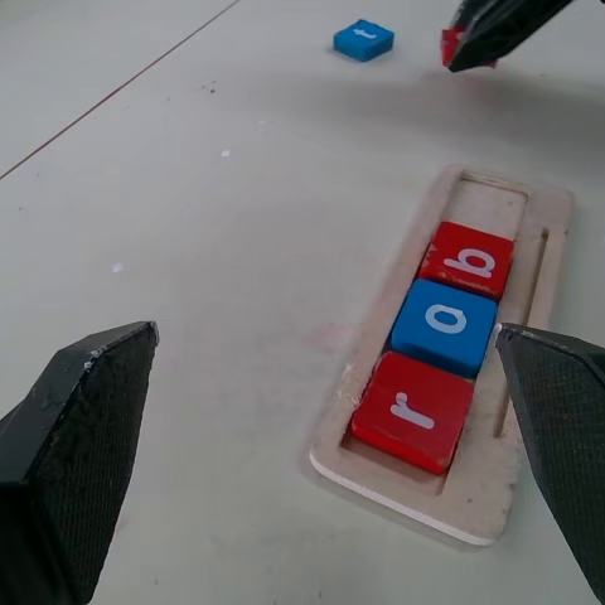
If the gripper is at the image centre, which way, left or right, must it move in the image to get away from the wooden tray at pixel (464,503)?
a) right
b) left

b

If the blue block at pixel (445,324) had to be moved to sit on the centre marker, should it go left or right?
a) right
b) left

b

